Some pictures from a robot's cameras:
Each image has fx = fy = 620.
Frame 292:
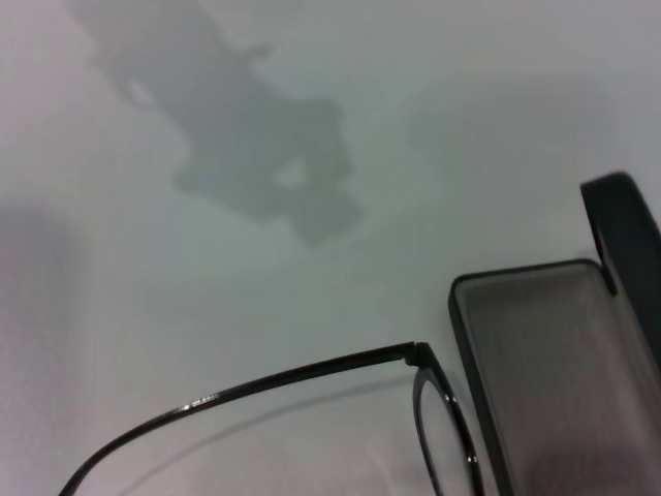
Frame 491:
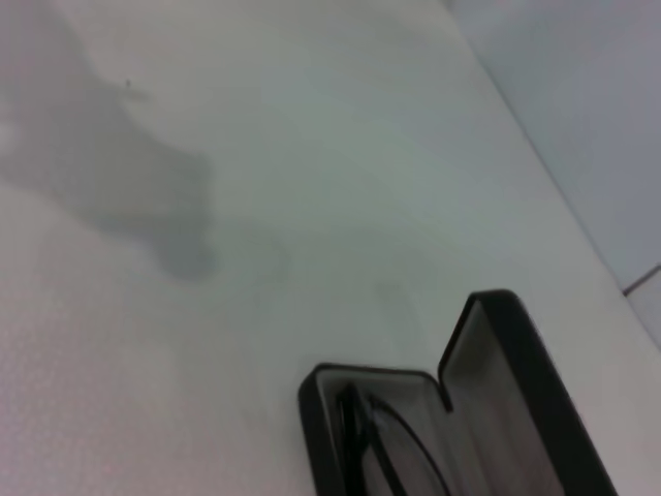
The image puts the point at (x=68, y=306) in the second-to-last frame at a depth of 0.29 m.
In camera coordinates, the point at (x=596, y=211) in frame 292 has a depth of 0.22 m.
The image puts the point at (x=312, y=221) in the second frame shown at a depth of 0.33 m.
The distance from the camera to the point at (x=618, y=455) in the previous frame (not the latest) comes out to 0.25 m.
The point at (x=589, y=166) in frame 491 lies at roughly 0.47 m from the camera.
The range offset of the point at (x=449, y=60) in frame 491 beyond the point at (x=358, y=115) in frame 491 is 0.14 m.
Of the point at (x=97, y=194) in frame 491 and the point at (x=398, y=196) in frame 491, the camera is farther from the point at (x=398, y=196) in frame 491.
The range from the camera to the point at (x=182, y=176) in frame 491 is 0.30 m.
